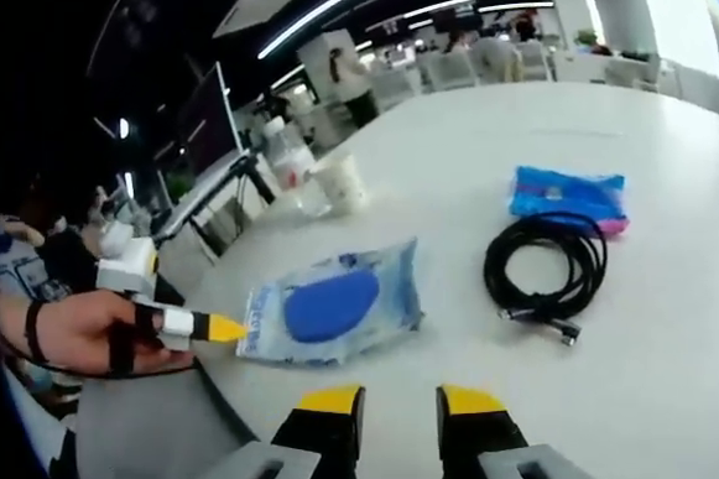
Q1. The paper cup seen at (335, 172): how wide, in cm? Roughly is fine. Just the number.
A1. 5

